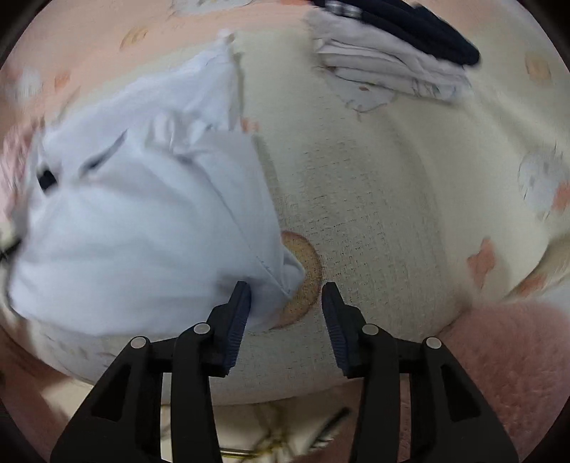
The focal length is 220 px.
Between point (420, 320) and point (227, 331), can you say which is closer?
point (227, 331)

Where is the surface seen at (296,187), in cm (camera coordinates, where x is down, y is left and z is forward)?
(-3.9, -1.0, 16.1)

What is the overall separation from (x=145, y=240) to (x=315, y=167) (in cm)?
13.9

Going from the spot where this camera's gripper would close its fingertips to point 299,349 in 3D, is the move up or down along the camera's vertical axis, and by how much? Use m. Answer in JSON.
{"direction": "down", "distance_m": 0.037}

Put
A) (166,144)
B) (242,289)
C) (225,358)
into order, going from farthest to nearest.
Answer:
1. (166,144)
2. (242,289)
3. (225,358)

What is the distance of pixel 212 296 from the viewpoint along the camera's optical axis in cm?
12.8

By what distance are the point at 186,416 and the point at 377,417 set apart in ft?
0.165

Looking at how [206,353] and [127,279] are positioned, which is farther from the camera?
[127,279]

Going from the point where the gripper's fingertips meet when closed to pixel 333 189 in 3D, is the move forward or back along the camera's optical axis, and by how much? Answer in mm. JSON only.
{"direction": "forward", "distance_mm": 32}

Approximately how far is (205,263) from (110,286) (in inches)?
3.28

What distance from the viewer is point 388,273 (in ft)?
0.477

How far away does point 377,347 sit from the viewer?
6.6 cm

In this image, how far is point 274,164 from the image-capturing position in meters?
0.165

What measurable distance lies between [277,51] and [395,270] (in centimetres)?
29.5

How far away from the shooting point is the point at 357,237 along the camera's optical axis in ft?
0.499

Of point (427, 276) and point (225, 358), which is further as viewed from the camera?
point (427, 276)

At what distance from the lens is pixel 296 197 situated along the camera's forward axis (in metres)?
0.159

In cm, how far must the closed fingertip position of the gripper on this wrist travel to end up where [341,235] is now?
6.1

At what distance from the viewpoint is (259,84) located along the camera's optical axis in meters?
0.190

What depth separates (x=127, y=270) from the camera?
127 millimetres

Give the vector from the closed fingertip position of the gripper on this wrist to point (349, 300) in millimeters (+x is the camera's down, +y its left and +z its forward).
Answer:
(5, -44, 12)

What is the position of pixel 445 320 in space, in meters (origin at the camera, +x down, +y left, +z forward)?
(0.067, -0.135, 0.137)

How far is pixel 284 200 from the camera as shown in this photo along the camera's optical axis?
158 mm

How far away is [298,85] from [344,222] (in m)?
0.159

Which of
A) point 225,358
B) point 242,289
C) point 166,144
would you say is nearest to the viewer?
point 225,358

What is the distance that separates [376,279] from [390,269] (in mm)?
14

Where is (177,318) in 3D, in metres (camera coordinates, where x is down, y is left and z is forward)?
(0.051, 0.068, 0.123)
